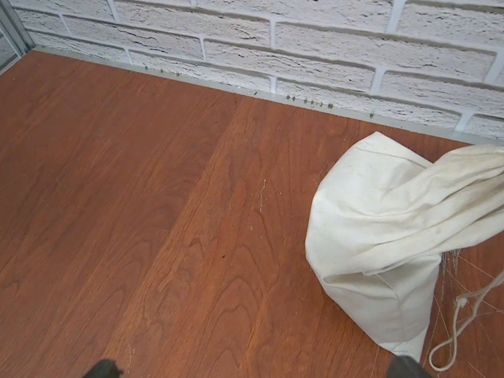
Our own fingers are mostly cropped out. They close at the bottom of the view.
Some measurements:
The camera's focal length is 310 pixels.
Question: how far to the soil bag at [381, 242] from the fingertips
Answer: 179 millimetres

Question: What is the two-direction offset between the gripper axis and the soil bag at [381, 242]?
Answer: right by 96 millimetres and down by 50 millimetres

